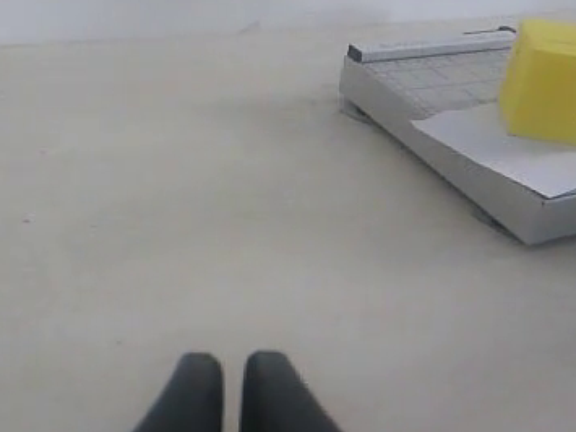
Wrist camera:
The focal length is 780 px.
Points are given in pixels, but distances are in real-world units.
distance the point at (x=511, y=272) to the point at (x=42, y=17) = 42.4 centimeters
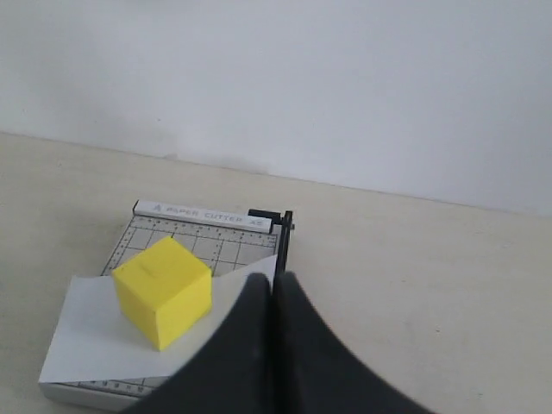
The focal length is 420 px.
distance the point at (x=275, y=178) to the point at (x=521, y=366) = 37.4 centimeters
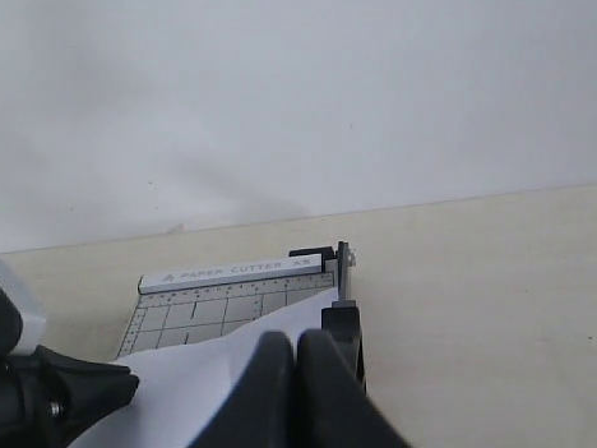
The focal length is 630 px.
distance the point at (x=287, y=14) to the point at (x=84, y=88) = 21.9 centimeters
